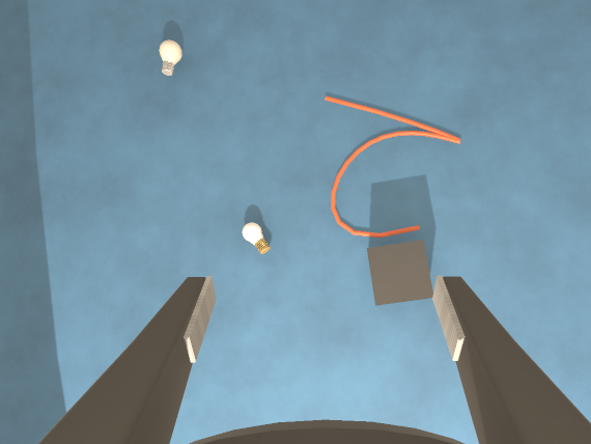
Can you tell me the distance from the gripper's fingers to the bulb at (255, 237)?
312 millimeters.
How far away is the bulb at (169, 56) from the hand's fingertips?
448 millimeters.
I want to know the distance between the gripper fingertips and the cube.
255 millimeters.
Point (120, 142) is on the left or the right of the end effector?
Left.
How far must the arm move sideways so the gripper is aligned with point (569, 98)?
Right by 249 millimeters.
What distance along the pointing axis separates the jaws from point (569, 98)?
337 millimeters.
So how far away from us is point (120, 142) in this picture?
460 millimeters.
